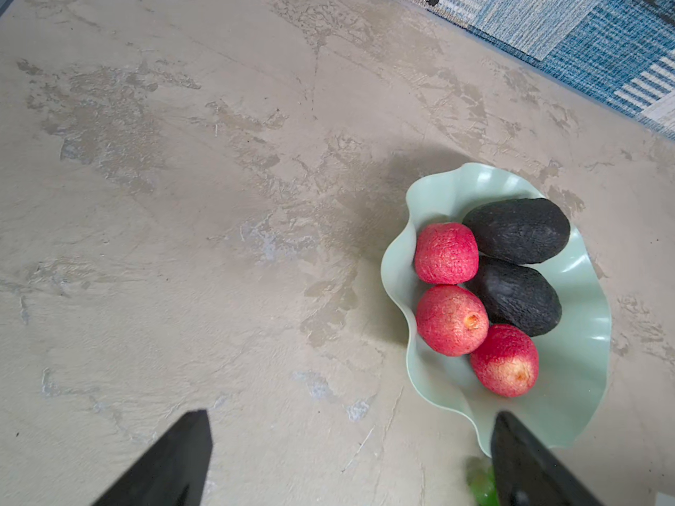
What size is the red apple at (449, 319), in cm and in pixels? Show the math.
True size ≈ 5.8 cm
Opposite edges: (418, 304), (484, 337)
Size in the image = sqrt((484 - 418)^2 + (337 - 304)^2) = 74 px
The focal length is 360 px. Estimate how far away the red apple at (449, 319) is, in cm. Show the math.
Depth = focal length * true size / size in the image = 360 * 5.8 / 74 = 28.2 cm
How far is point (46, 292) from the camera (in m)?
0.248
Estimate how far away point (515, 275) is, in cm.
32.7
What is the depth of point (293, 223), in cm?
32.6
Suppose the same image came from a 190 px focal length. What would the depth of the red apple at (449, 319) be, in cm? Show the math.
Depth = focal length * true size / size in the image = 190 * 5.8 / 74 = 14.9 cm
